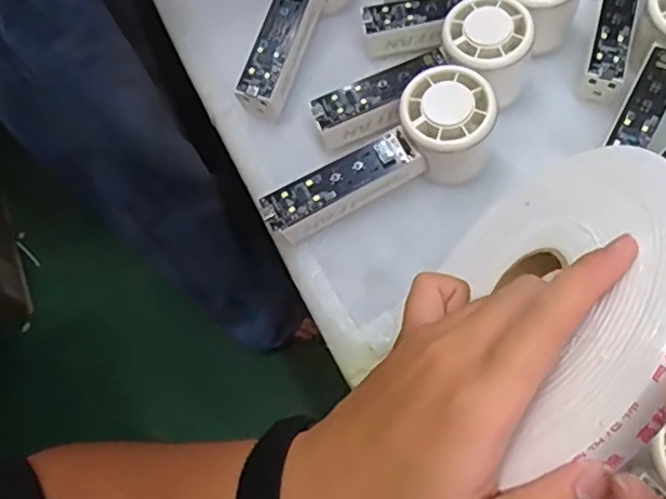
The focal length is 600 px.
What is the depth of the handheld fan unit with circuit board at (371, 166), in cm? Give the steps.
Edge pixels: (286, 241), (489, 83)
True span: about 16.4 cm
Span in the image = sqrt((489 - 286)^2 + (241 - 83)^2) = 257 px
Distance from the camera = focal length * true span / span in the image = 600 * 16.4 / 257 = 38.3 cm
